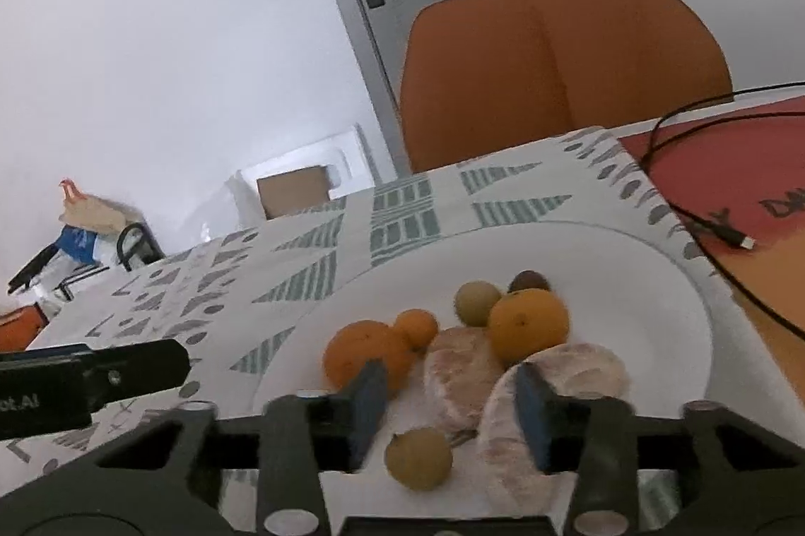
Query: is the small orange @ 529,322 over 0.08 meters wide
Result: no
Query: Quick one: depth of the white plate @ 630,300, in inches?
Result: The camera is 9.2 inches from the white plate @ 630,300.
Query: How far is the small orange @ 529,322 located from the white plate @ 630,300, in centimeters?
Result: The distance is about 5.0 centimeters.
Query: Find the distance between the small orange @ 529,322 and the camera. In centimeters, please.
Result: Estimated at 23.0 centimeters.
